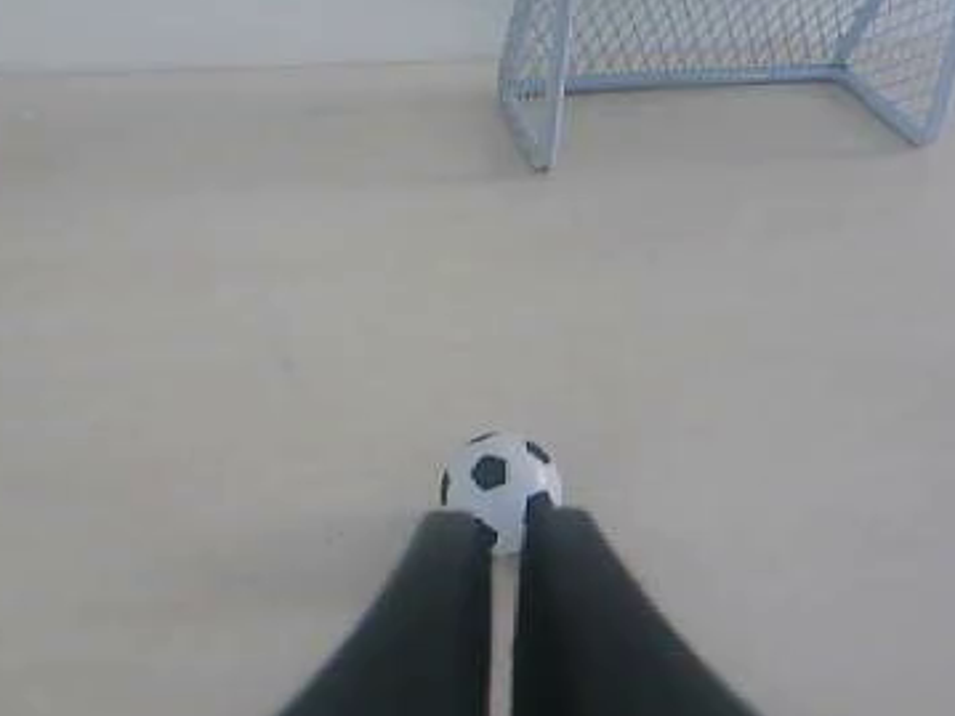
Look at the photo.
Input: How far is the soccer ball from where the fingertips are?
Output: About 25 cm.
